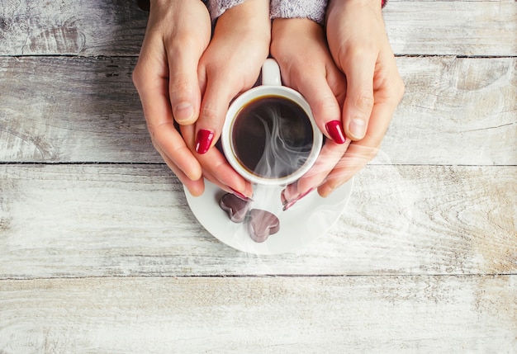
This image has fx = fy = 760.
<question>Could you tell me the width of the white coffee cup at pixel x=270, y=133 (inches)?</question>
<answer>3.0 inches</answer>
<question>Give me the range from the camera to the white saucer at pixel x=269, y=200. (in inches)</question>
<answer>25.1 inches</answer>
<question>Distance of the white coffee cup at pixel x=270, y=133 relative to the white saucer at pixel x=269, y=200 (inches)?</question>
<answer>2.8 inches</answer>
